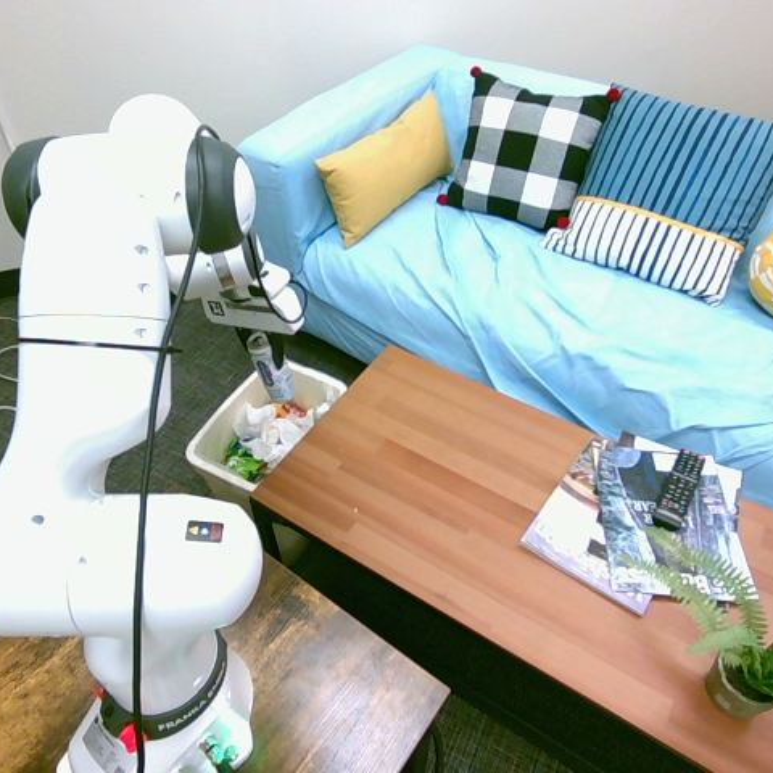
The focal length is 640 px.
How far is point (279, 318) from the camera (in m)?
1.097
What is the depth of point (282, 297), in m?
1.076
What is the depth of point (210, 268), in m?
0.941
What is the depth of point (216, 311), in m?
1.166
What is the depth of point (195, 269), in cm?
93.8
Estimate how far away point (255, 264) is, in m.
0.959
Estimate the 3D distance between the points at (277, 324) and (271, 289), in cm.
7.8
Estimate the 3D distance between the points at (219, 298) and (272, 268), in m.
0.125
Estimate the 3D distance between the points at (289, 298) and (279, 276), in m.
0.041
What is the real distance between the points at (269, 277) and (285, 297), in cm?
4.1
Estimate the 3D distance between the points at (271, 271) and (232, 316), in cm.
12.9
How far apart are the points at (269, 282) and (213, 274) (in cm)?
13.1
